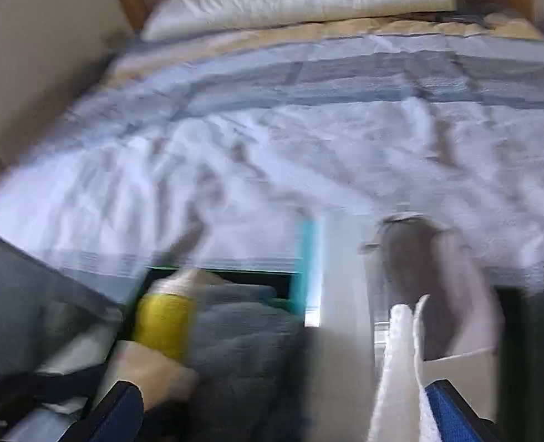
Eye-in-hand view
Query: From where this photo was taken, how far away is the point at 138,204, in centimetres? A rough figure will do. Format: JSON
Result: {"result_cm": 42}
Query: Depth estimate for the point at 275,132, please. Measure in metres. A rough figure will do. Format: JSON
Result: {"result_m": 0.46}
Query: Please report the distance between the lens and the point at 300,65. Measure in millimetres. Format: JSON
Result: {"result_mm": 690}
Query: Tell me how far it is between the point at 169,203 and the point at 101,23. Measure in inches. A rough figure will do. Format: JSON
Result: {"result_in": 71}
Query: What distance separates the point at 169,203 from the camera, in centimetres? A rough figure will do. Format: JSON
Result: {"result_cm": 40}
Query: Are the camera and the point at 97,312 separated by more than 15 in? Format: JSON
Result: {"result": false}
